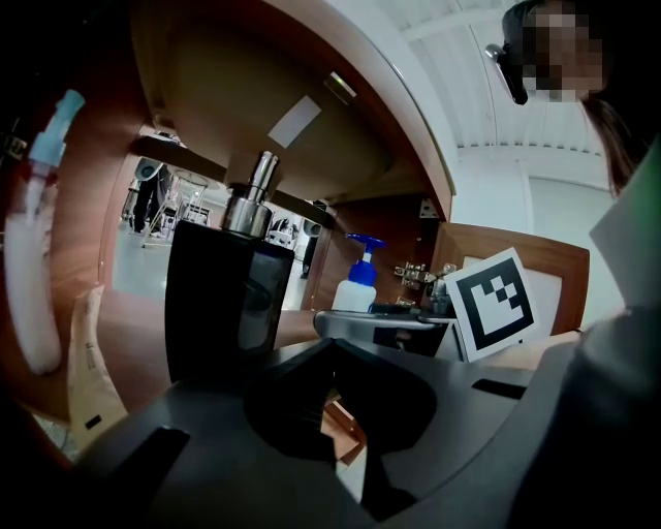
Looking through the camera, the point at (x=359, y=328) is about 5 in away.
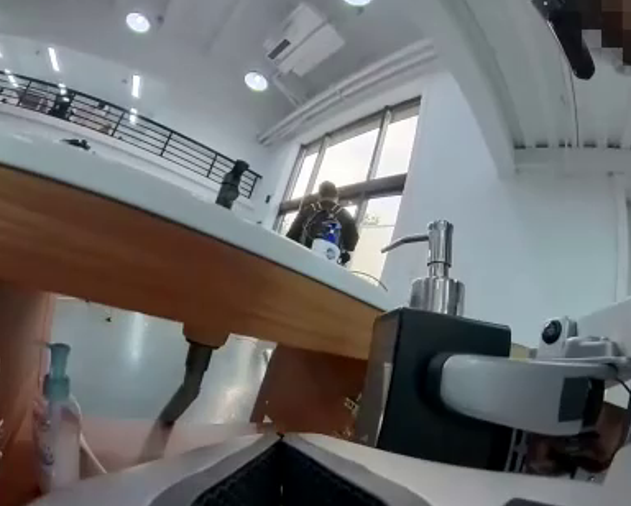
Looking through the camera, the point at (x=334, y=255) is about 24 in away.
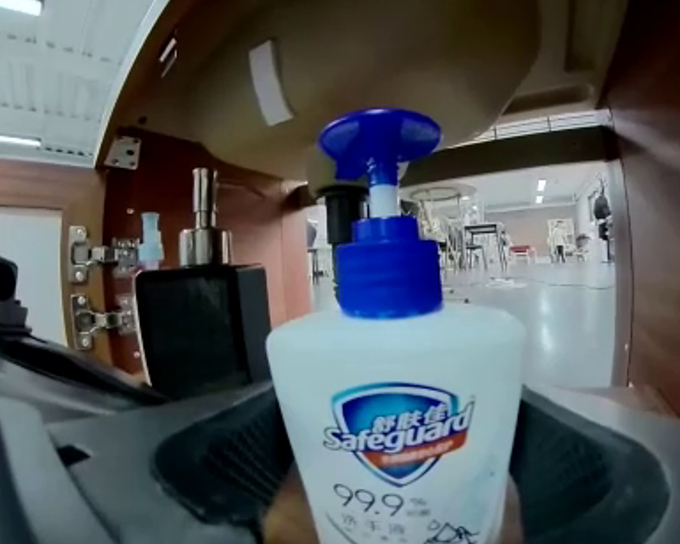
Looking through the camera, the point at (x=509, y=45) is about 5 in away.
